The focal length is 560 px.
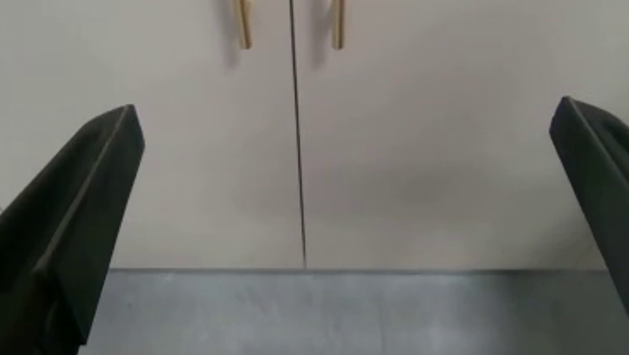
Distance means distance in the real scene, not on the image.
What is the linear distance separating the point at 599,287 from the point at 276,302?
510 mm

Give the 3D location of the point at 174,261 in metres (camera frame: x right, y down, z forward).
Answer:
(-0.195, 0.116, 0.780)

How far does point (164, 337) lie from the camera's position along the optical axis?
0.848 meters

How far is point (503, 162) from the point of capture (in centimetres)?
60.8

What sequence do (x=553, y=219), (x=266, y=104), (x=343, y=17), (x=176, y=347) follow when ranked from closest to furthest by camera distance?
(x=343, y=17), (x=266, y=104), (x=553, y=219), (x=176, y=347)

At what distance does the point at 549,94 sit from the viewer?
0.525m

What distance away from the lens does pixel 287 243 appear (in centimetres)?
74.4

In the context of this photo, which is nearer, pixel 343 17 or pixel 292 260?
pixel 343 17

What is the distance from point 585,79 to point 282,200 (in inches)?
13.61

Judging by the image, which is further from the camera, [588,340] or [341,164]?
[588,340]

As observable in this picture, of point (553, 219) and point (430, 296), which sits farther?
point (430, 296)

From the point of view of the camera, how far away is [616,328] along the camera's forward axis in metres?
0.858

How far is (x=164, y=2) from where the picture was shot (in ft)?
1.444

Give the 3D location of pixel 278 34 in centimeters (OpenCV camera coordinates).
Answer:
(-3.1, -12.1, 46.5)

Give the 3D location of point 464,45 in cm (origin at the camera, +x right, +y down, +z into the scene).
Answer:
(12.8, -11.4, 47.6)

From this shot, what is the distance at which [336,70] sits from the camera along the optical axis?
49.8 centimetres

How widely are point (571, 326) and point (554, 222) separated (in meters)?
0.249

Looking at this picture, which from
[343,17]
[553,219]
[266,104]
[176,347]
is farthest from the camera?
[176,347]

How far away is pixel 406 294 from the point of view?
35.07 inches

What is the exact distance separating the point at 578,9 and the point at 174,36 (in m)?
0.335

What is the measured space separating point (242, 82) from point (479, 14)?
215 mm

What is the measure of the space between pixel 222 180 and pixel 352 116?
0.572ft

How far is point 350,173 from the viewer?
24.38 inches
